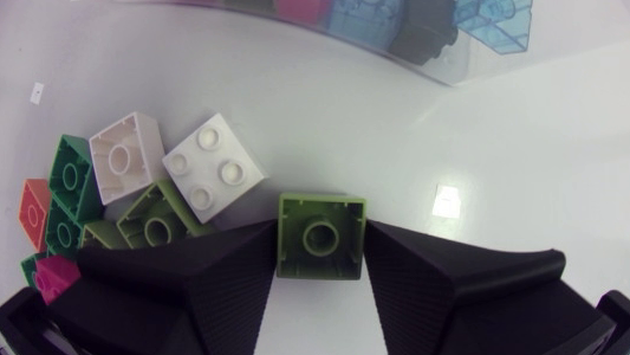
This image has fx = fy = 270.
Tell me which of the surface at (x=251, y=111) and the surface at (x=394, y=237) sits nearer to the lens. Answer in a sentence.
In the depth comparison of the surface at (x=251, y=111) and the surface at (x=394, y=237), the closer one is the surface at (x=394, y=237).

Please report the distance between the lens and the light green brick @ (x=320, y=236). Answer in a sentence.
Looking through the camera, the light green brick @ (x=320, y=236) is about 12.1 centimetres away.

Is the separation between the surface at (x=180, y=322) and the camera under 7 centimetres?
Yes.

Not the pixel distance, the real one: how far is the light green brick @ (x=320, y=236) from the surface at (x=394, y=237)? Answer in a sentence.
The surface at (x=394, y=237) lies at a distance from the light green brick @ (x=320, y=236) of about 4.0 centimetres.

